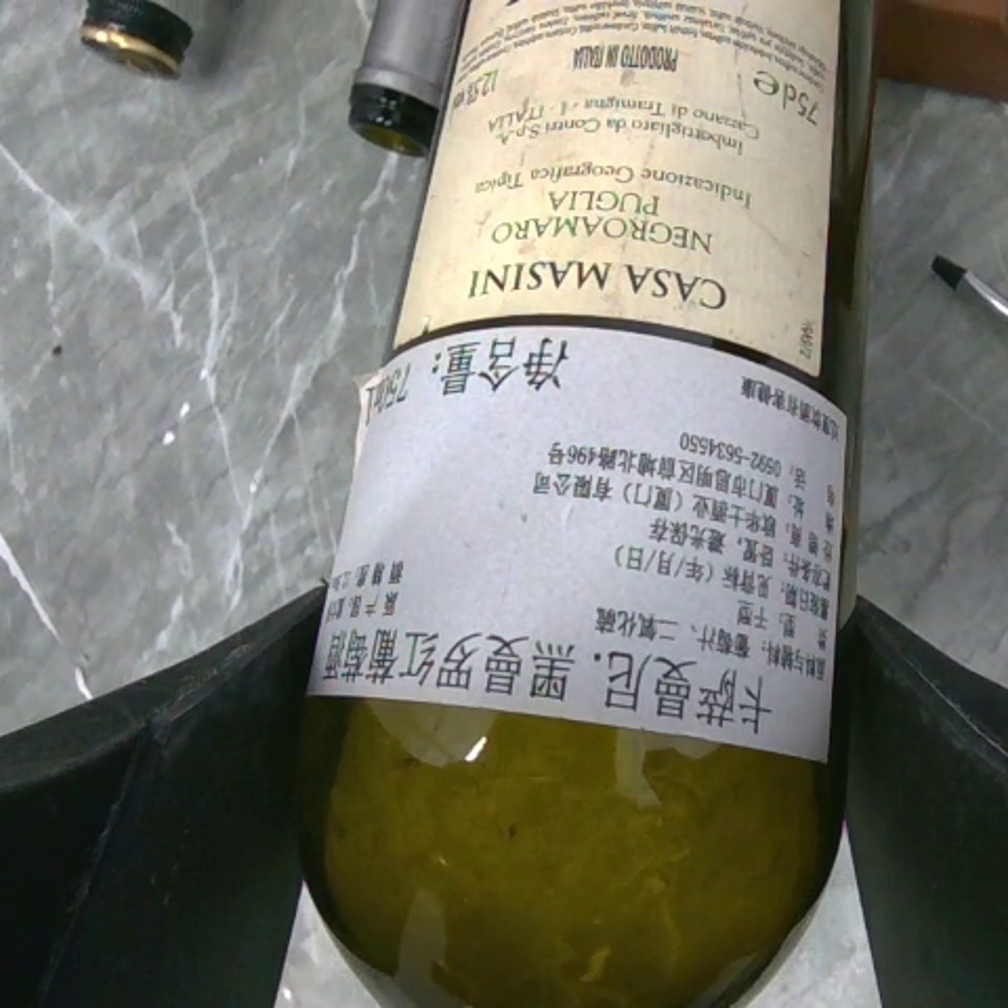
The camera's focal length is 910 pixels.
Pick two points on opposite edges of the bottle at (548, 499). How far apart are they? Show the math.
Actual span ≈ 6.5 cm
Endpoints: (352, 492), (853, 512)
Span in the image = √((853 - 352)² + (512 - 492)²) = 501 px
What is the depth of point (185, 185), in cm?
30.8
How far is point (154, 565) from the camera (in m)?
0.295
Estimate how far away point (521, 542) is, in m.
0.100
